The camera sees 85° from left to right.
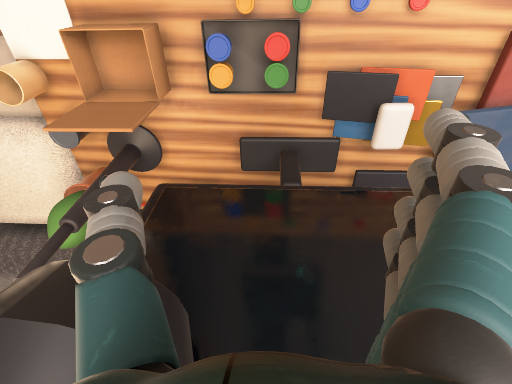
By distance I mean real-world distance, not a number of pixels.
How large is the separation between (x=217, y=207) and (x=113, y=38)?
0.48 meters

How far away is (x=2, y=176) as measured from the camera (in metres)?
0.84

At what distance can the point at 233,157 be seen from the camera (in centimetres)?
83.3

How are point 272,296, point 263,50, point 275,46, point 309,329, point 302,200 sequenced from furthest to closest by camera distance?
point 263,50, point 275,46, point 302,200, point 272,296, point 309,329

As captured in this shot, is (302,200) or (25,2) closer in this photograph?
(302,200)

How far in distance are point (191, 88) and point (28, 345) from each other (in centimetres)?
64.5

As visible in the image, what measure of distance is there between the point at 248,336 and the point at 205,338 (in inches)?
2.08

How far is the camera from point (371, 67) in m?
0.66

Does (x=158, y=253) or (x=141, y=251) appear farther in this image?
(x=158, y=253)

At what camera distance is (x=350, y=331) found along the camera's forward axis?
0.35 m

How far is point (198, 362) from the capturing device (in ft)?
0.14

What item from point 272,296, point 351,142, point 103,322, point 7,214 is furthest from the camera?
point 7,214

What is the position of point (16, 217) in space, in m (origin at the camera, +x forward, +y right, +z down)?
(0.946, -0.809, 0.086)

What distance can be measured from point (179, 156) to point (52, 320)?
0.68 m

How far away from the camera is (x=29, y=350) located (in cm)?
19.0

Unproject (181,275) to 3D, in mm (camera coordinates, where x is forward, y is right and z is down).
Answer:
(419, -111, 125)

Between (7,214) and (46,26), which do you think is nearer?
(46,26)

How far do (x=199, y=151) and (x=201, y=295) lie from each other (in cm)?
51.8

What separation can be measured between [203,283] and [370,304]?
0.23 m

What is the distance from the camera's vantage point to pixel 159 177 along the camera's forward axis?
0.89m

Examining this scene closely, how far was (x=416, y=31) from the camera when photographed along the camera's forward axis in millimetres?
616

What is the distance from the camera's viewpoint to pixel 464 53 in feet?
2.08

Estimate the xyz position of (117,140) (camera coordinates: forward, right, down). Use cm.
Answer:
(79.5, -39.3, -14.6)
